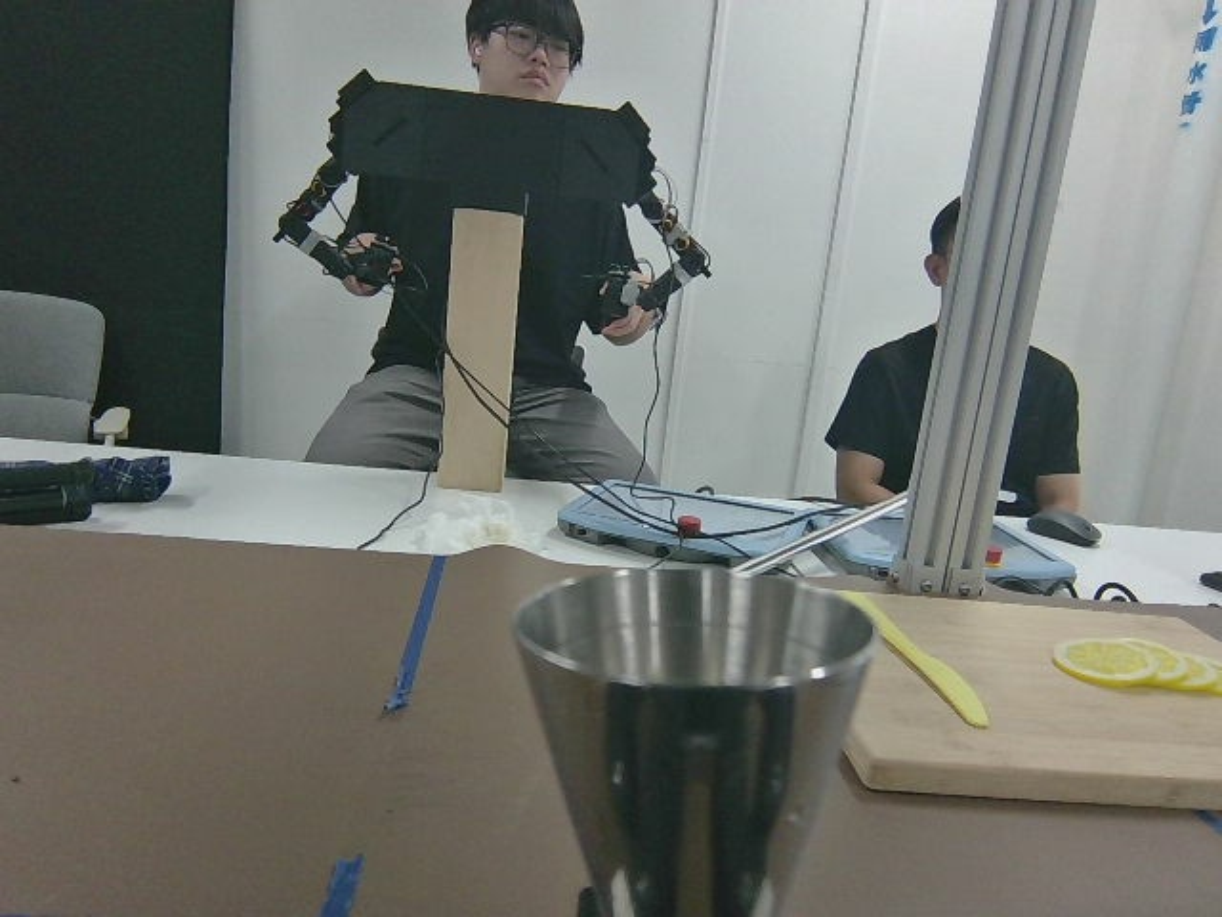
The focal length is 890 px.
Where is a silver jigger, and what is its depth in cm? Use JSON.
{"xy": [694, 692], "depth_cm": 10.9}
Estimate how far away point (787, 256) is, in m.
2.588
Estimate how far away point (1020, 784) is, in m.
0.427
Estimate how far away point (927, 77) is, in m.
2.510
